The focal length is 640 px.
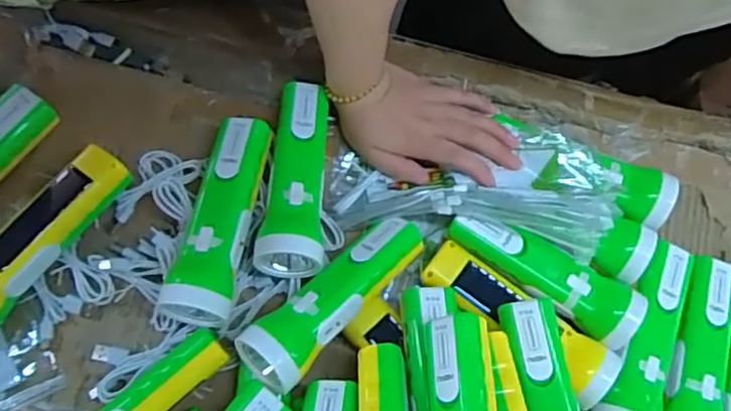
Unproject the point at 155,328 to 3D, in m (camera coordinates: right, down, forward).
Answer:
(-0.172, 0.101, 0.524)

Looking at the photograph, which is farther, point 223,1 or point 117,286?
point 223,1

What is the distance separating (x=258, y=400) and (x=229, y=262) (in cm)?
10.3

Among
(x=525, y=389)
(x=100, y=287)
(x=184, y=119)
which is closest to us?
(x=525, y=389)

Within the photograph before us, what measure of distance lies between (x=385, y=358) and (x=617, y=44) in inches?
13.15

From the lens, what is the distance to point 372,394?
0.453m

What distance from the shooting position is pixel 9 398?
0.502m

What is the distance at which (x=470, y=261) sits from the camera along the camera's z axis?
535mm

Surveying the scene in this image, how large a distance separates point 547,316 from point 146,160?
359 millimetres

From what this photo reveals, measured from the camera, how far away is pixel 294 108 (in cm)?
55.2

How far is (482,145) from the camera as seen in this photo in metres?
0.554

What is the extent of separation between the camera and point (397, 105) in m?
0.561

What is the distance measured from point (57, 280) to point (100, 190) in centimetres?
8.0

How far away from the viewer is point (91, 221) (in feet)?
1.736

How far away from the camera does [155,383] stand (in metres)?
0.464

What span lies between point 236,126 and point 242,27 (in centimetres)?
12.3

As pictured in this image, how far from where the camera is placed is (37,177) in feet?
1.787

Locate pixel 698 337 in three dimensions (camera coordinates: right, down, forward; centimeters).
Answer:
(28.4, 11.3, 54.5)

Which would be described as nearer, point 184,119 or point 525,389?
point 525,389

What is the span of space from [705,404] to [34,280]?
553 mm

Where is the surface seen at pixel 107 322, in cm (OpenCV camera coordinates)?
(-21.3, 9.7, 52.6)

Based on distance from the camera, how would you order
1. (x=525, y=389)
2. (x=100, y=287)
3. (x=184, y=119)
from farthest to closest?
(x=184, y=119) → (x=100, y=287) → (x=525, y=389)

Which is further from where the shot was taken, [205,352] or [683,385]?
[683,385]
